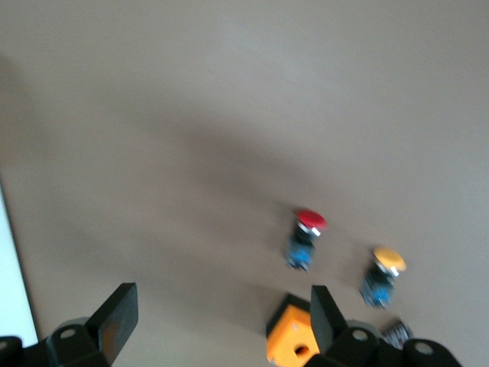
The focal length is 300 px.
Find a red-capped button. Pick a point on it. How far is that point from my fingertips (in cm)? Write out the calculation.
Where the fingertips would meet: pixel (226, 292), depth ≈ 16.4 cm
Red-capped button: pixel (309, 218), depth ≈ 39.8 cm
Forward = object depth − fingertip depth = 39.8 − 16.4 = 23.4 cm
Right of the fingertips ≈ 9.6 cm
Down from the fingertips ≈ -1.5 cm
Straight-line distance = √(forward² + right² + down²) = √(23.4² + 9.6² + (-1.5)²) = 25.3 cm
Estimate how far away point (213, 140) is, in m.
0.39
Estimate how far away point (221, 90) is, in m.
0.38
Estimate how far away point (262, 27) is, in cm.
35.2
